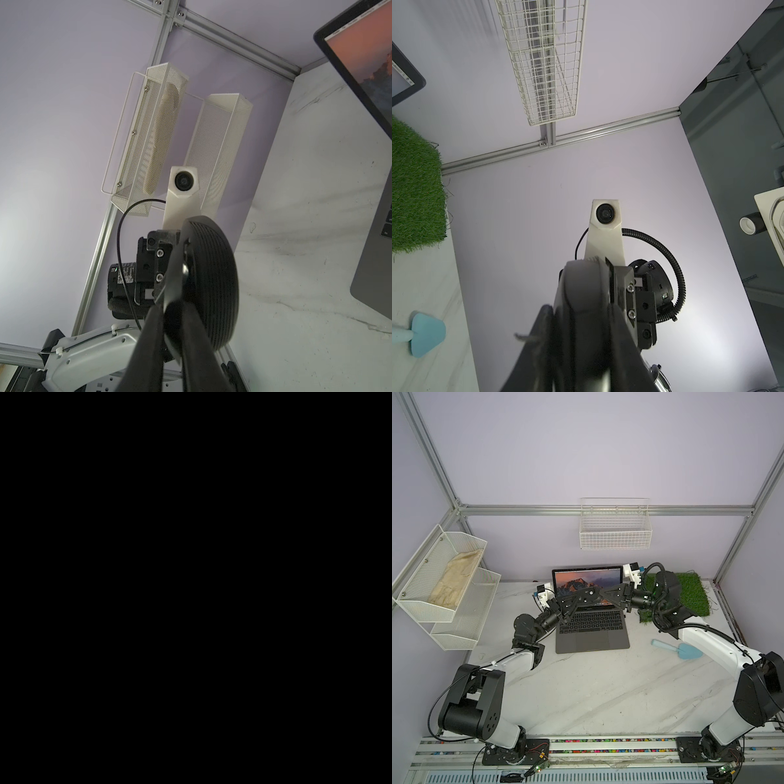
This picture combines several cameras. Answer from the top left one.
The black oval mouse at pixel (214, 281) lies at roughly 10.0 cm from the camera.
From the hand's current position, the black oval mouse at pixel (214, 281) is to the right.
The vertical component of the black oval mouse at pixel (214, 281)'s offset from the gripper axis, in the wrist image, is 0.9 cm up.
